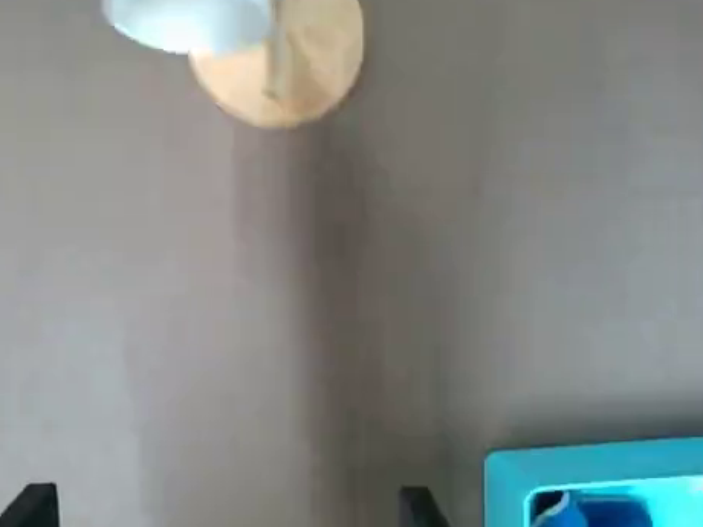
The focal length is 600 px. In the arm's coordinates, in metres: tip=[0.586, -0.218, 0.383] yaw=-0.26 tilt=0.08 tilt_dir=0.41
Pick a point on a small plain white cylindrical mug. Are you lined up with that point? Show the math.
Small plain white cylindrical mug: at (171, 0)
Going straight down, the gripper lands at: (236, 326)
Offset right in the image: about -0.033 m
Offset up in the image: about 0.203 m
Image right, in the arm's axes = (cos(yaw), sin(yaw)) = (cos(-0.26), sin(-0.26)) = (0.966, -0.257)
Image up, in the arm's axes = (-sin(yaw), cos(yaw)) = (0.257, 0.966)
Move = offset right * image right + offset up * image up = -0.033 * (0.966, -0.257) + 0.203 * (0.257, 0.966) = (0.020, 0.205) m
Goal = tip + move = (0.586, -0.218) + (0.020, 0.205) = (0.606, -0.013) m
Length of the move = sqrt(0.020^2 + 0.205^2) = 0.206 m
Lined up (within 0.02 m)? 0.206 >= 0.02, so no
